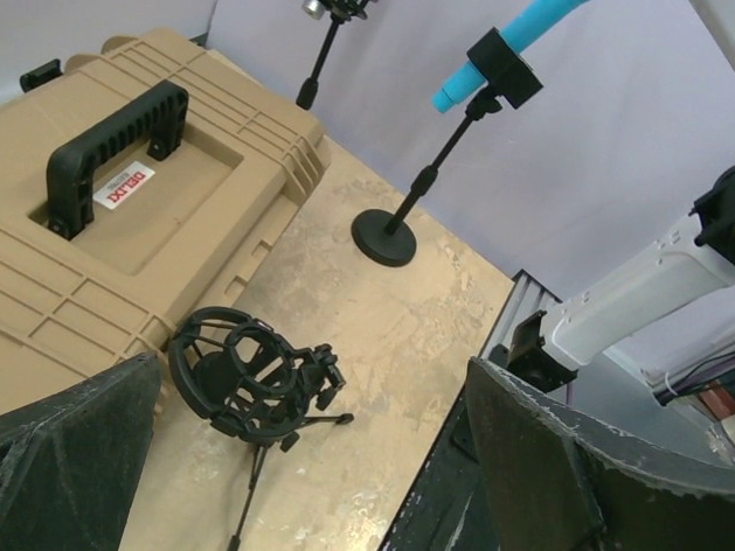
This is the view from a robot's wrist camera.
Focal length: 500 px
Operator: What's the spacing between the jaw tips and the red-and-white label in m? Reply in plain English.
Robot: The distance from the fingertips to the red-and-white label is 0.310 m.
